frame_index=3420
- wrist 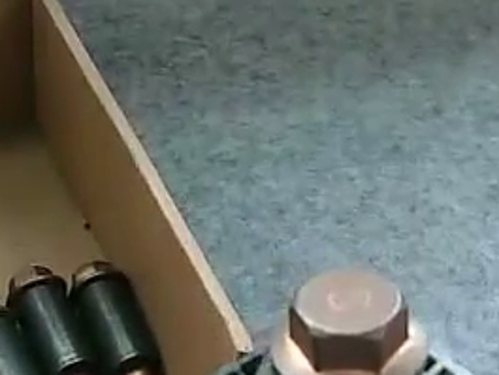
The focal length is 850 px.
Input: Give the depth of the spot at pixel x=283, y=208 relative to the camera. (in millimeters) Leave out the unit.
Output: 354
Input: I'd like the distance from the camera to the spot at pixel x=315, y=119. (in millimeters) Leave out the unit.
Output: 403
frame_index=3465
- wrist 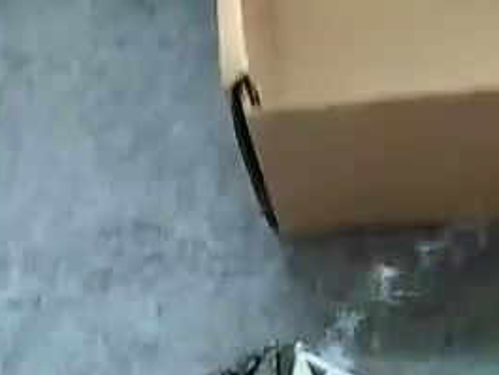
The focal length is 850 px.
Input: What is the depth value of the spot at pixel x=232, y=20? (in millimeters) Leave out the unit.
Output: 182
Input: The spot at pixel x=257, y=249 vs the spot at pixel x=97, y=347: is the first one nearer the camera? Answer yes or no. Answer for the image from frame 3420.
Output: no
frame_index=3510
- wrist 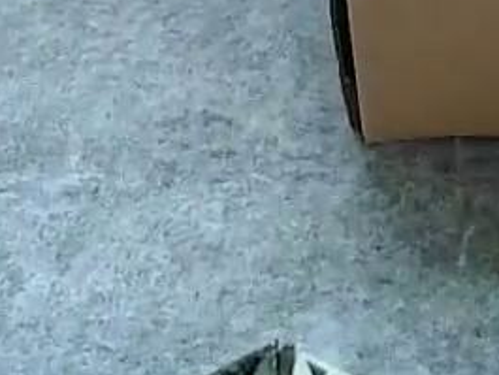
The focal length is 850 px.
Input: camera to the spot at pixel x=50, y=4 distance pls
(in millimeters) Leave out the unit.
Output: 252
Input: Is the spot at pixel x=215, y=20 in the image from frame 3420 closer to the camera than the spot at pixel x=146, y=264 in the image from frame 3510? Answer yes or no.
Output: no
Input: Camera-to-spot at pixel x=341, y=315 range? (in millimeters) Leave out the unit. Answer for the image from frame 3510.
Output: 186
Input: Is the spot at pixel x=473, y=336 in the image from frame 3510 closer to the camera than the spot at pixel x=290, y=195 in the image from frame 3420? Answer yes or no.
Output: yes
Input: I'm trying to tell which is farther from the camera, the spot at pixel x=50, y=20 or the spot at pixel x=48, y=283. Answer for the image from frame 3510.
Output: spot at pixel x=50, y=20
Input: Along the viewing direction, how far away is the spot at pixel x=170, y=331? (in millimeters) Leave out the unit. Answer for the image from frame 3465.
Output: 216
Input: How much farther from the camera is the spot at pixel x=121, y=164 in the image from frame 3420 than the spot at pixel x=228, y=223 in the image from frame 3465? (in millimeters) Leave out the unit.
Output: 37
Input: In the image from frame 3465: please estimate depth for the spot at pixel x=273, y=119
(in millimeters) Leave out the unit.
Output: 172
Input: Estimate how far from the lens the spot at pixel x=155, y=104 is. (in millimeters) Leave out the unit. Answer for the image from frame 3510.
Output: 226
